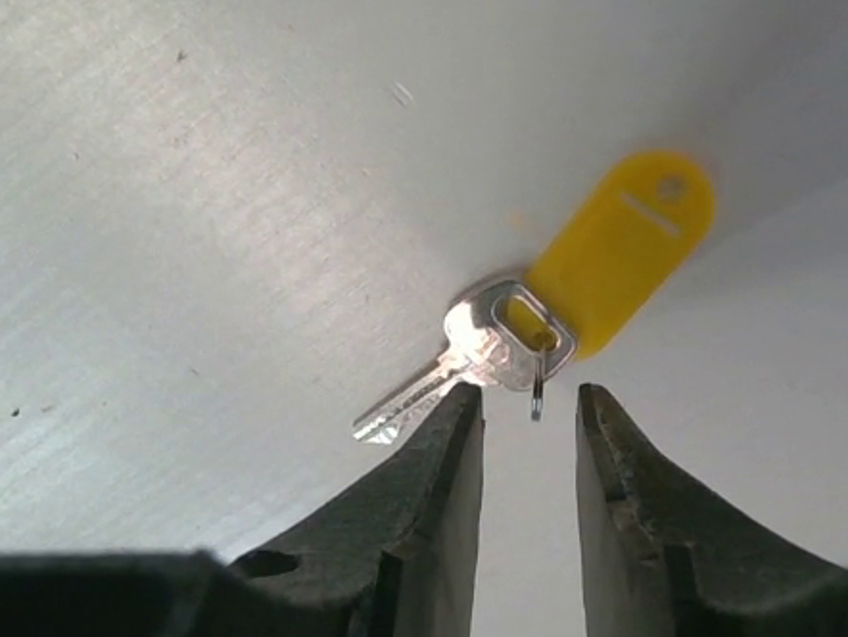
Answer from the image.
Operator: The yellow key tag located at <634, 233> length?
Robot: 4 cm
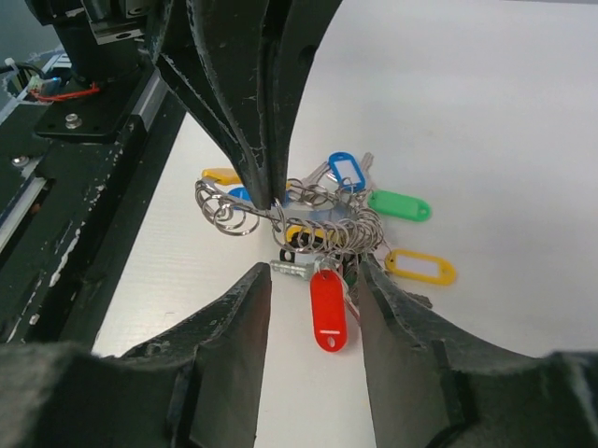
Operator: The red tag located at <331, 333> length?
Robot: 5 cm
